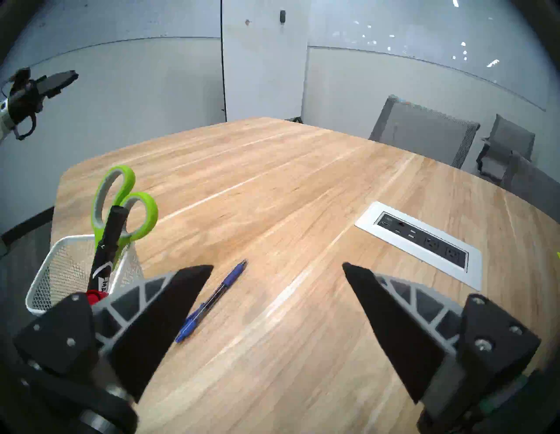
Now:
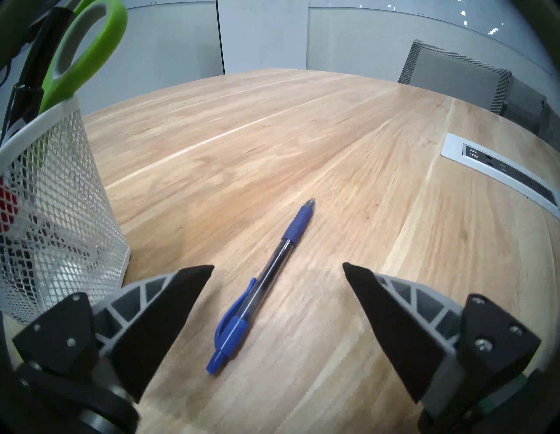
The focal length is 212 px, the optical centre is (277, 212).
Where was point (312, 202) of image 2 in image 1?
[244, 262]
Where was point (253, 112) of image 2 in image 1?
[232, 177]
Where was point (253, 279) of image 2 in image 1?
[202, 303]
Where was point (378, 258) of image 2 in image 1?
[271, 297]
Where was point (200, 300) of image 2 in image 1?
hidden
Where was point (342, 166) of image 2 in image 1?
[275, 234]
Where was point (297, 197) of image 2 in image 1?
[240, 255]
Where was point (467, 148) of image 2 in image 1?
[384, 216]
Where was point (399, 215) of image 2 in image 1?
[295, 272]
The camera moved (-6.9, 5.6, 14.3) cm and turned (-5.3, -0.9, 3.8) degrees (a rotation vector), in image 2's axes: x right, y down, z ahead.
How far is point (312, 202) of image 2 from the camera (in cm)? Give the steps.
In image 1: (244, 262)
Lens distortion: small
Without the rotation = (244, 262) rotated by (5.3, 0.9, -3.8) degrees = (251, 244)
Shift in x = 251 − 312 = -61 px
Pixels from centre = 251 − 277 = -26 px
Depth = (focal length × move right − pixels from centre × move ahead) ÷ shift = (212 × (-6.9) − (-26) × 14.3) ÷ (-61) = (-1462.8 − (-371.8)) ÷ (-61) = -1091 ÷ (-61) = 17.9 cm
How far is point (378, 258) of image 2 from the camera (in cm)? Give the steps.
In image 1: (271, 297)
Lens distortion: small
Without the rotation = (271, 297) rotated by (5.3, 0.9, -3.8) degrees = (279, 275)
Shift in x = 279 − 378 = -99 px
Pixels from centre = 279 − 277 = 2 px
Depth = (focal length × move right − pixels from centre × move ahead) ÷ shift = (212 × (-6.9) − 2 × 14.3) ÷ (-99) = (-1462.8 − 28.6) ÷ (-99) = -1491.4 ÷ (-99) = 15.1 cm
